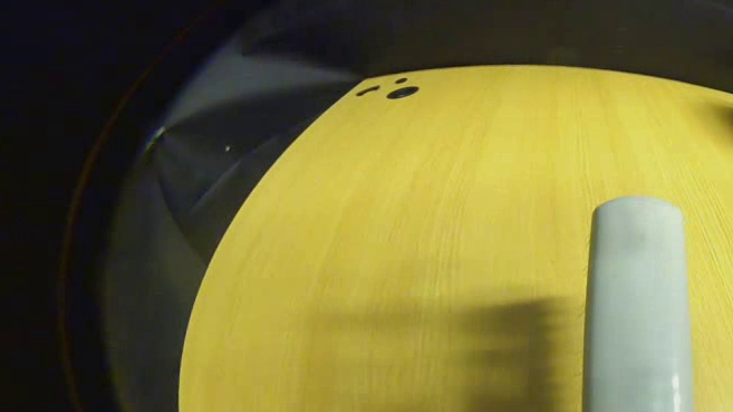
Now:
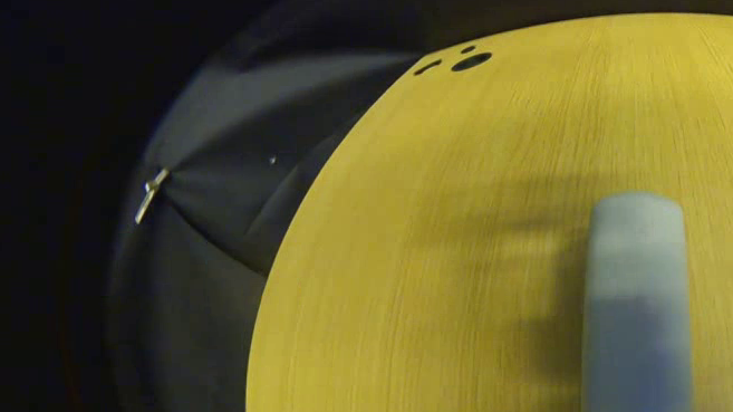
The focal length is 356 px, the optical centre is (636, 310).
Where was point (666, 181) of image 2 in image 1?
[512, 182]
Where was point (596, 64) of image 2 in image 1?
[486, 107]
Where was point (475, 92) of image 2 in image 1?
[403, 118]
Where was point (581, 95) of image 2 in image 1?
[471, 128]
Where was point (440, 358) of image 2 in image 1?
[356, 275]
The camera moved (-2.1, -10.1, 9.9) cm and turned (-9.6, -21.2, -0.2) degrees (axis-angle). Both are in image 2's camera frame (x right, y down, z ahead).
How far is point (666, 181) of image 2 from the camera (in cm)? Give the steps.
Same point in image 1: (512, 182)
Lens distortion: too large to triangulate
Depth by eye ~ 19.8 cm
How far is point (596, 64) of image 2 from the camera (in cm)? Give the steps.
Same point in image 1: (486, 107)
Lens distortion: too large to triangulate
Depth by eye ~ 25.5 cm
